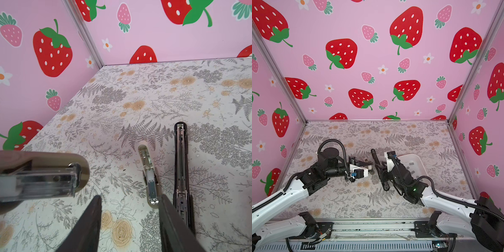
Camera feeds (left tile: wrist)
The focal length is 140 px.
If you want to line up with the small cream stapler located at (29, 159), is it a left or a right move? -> left
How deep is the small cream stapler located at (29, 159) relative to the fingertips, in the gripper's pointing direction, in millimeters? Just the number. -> 9
